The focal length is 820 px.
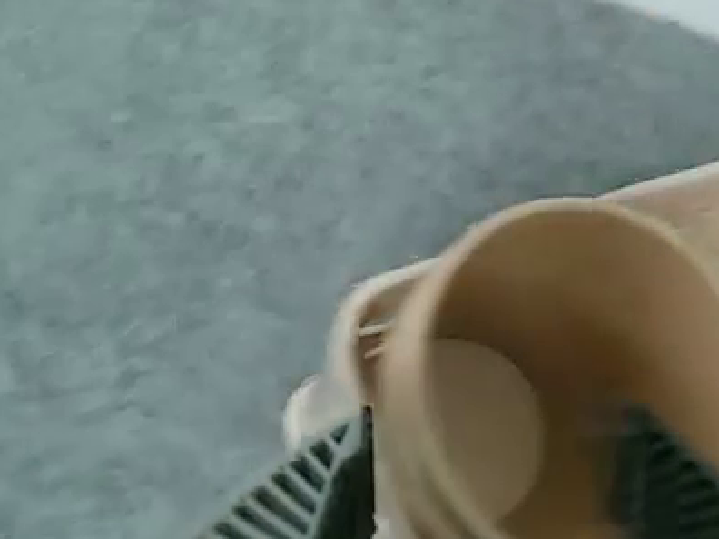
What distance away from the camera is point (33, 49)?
31.6cm

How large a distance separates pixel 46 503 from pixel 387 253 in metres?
0.147

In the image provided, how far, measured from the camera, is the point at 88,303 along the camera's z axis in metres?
0.301

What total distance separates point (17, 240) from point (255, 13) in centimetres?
12.3

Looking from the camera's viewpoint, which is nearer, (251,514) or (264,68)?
(251,514)

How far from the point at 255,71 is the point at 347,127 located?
0.041m

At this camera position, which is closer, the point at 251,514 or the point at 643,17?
the point at 251,514

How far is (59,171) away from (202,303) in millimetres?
69

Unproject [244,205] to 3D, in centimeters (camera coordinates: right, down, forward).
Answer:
(-4.3, -2.4, 31.5)

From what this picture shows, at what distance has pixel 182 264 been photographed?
0.308m

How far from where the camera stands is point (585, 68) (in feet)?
1.147

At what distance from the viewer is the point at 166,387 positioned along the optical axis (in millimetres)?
299

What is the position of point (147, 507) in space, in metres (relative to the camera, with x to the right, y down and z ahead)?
(-0.072, 0.082, 0.289)

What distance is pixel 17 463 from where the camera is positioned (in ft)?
0.945

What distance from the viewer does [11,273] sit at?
0.983ft

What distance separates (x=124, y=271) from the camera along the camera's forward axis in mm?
305
